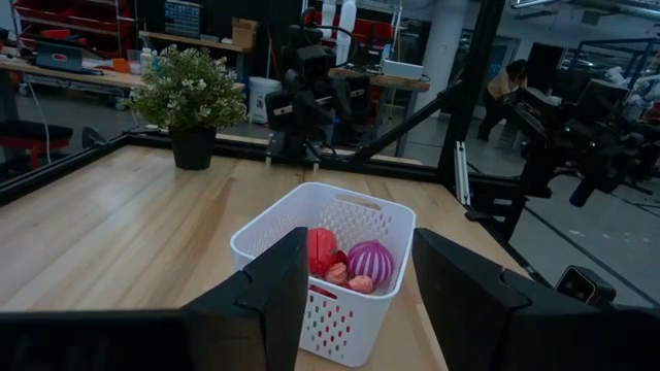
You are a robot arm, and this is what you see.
Up or down from the gripper's aim in the wrist cam: how far to the purple ribbed ball seen at <368, 261> (cm)?
15.6 centimetres down

Please say if the purple ribbed ball seen at <368, 261> is on the left or right of the tool.
Right

How far should the end effector advance along its axis to be level with the purple ribbed ball seen at <368, 261> (cm)?
~23.9 centimetres

